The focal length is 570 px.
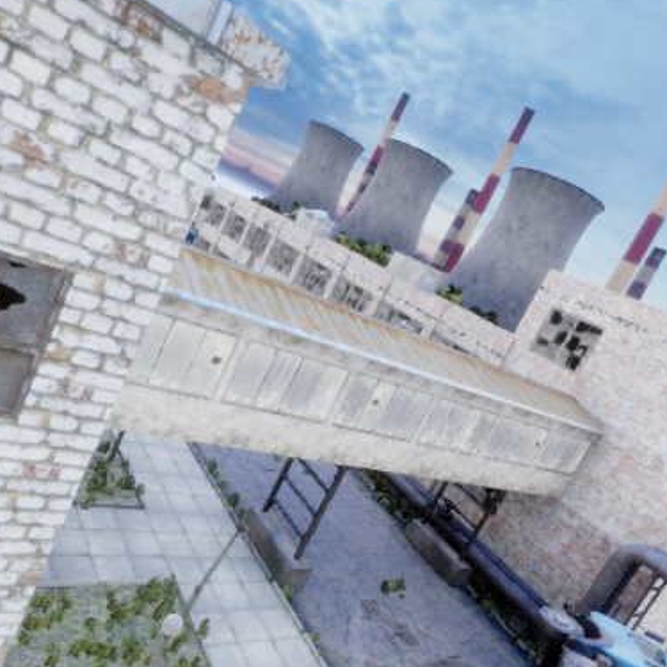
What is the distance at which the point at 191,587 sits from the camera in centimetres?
1456

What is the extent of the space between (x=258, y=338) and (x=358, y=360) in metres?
2.82

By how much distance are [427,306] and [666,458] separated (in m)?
13.3

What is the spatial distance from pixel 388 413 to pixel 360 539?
5094 millimetres

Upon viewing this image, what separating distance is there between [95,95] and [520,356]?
72.5 feet

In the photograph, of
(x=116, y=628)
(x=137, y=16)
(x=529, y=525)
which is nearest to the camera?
(x=137, y=16)

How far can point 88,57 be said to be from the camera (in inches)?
241

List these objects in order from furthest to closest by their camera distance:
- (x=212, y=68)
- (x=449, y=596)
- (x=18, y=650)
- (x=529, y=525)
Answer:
(x=529, y=525)
(x=449, y=596)
(x=18, y=650)
(x=212, y=68)

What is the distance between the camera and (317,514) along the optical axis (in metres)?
16.2

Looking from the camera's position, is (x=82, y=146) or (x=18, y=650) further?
(x=18, y=650)

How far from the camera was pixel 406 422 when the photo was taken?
2100cm

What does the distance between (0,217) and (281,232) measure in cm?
3695

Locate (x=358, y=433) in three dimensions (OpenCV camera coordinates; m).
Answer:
(0.62, 2.59, 14.64)

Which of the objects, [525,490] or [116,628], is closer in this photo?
[116,628]

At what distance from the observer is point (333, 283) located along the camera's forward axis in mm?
36105

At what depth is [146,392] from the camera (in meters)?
11.0

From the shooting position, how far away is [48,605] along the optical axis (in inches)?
460

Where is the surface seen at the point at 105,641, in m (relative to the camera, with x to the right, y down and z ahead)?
(-4.65, 6.28, 11.37)

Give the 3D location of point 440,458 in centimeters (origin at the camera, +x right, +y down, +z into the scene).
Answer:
(315, 373, 1695)

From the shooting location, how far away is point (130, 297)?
291 inches

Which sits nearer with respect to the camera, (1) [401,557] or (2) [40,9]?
(2) [40,9]

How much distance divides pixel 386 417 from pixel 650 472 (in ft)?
31.0

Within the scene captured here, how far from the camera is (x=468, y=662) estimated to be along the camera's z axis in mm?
17173
